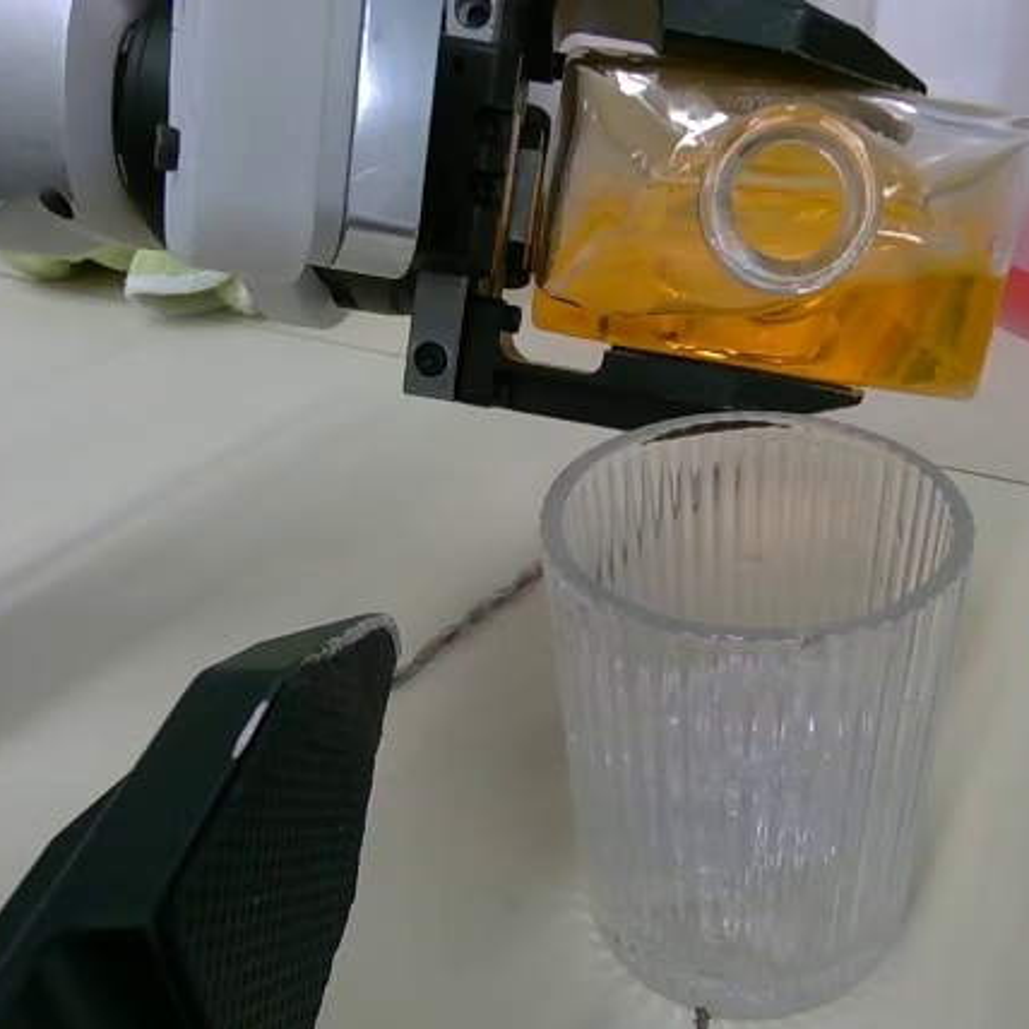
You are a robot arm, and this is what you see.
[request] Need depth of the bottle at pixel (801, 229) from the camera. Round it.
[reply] 0.16m
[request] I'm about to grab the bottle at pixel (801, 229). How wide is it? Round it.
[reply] 0.05m
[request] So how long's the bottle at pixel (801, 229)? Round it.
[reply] 0.08m
